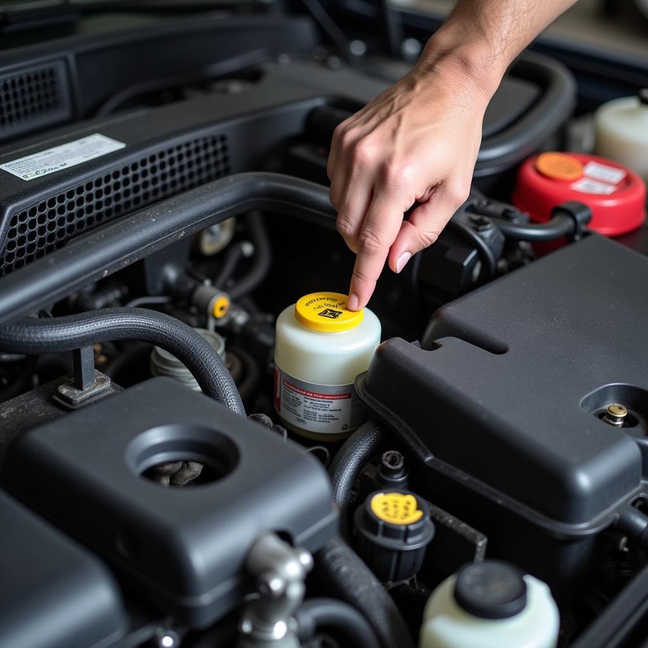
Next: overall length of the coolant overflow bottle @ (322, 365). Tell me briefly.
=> About 11.4 cm.
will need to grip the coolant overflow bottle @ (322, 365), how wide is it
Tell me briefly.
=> Maybe 7.1 cm.
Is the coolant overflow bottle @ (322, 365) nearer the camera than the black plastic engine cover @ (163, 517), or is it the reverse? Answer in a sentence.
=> It looks like the black plastic engine cover is nearer.
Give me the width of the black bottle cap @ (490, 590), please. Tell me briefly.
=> Roughly 4.5 cm.
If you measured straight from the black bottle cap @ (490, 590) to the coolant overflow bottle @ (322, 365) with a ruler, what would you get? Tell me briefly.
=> Roughly 25.5 cm in a straight line.
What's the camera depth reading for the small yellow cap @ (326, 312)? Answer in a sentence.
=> It's about 101.0 cm away.
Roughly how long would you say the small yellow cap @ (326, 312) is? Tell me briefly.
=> Best guess, 5.3 cm.
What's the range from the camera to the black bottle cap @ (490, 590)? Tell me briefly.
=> Roughly 80.4 cm.
